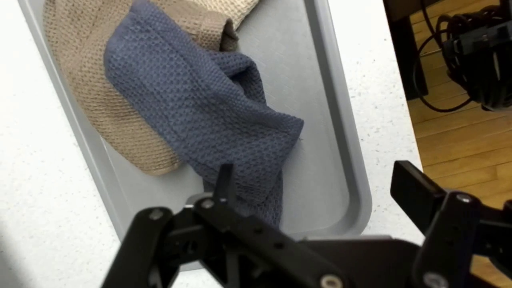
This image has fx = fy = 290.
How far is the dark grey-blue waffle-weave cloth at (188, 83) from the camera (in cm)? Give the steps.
True size ≈ 17.4 cm
Endpoints: (121, 21), (281, 168)
Size in pixels = √((281 − 121)² + (168 − 21)²) = 217 px
Depth = focal length × true size / size in pixels = 290 × 17.4 / 217 = 23.3 cm
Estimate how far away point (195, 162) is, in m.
0.237
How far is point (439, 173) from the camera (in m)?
1.121
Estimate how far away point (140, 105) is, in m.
0.228
